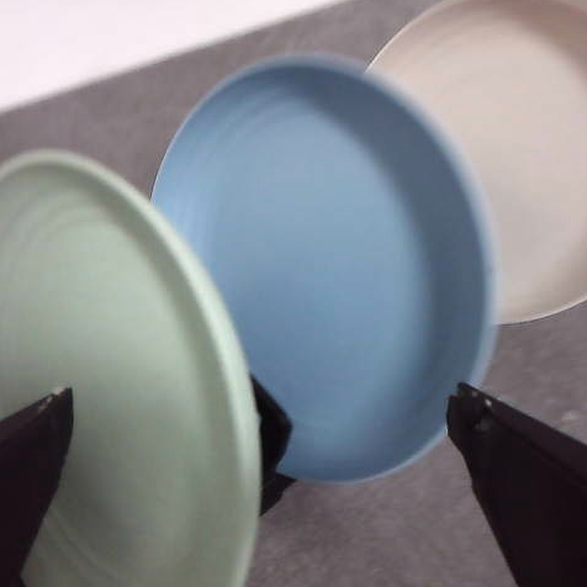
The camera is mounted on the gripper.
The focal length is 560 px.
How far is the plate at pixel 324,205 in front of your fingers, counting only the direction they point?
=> 162 mm or so.
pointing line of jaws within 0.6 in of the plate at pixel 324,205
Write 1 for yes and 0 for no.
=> 0
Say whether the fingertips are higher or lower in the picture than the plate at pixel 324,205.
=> The fingertips are lower in the picture.
